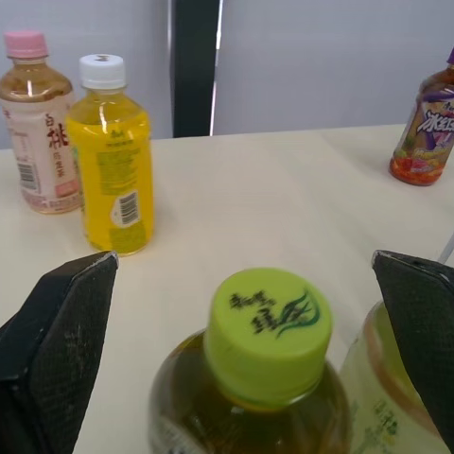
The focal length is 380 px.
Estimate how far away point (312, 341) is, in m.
0.079
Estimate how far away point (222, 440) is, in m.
0.090
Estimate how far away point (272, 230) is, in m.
0.367
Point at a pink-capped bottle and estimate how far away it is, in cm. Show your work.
Location: (32, 137)
Edge pixels: (18, 31), (66, 211)
Span in pixels = √((66 − 18)² + (211 − 31)²) = 186 px
Physical span ≈ 15.2 cm
Depth = focal length × physical span ÷ span in pixels = 380 × 15.2 ÷ 186 = 31.1 cm
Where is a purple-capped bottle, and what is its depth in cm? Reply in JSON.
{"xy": [430, 117], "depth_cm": 41.0}
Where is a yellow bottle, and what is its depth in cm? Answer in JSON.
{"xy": [112, 156], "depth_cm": 26.0}
